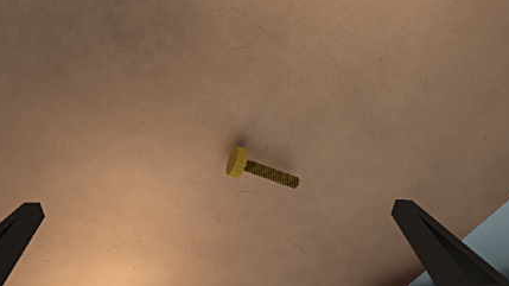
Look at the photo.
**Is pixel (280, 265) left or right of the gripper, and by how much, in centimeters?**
right by 3.1 centimeters

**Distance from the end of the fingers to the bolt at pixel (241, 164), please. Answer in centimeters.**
3.0 centimeters

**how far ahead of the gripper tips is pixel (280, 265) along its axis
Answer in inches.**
1.6 inches

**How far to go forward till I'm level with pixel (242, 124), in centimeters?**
4.0 centimeters

